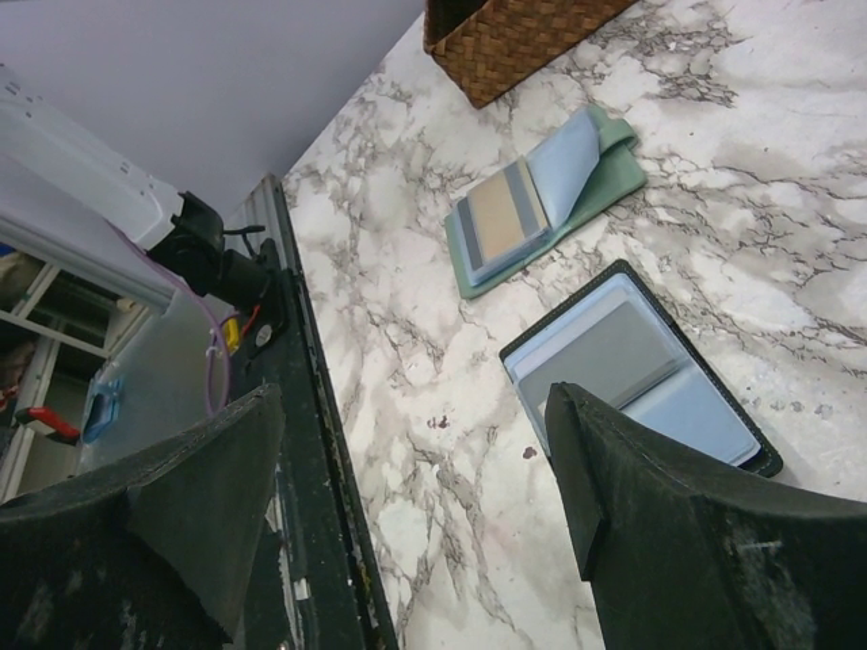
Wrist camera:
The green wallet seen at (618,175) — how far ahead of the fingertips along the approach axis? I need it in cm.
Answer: 23.6
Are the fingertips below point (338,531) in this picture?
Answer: no
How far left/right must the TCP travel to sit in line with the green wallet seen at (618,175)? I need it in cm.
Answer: right 13.2
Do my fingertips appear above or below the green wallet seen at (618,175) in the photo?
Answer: below
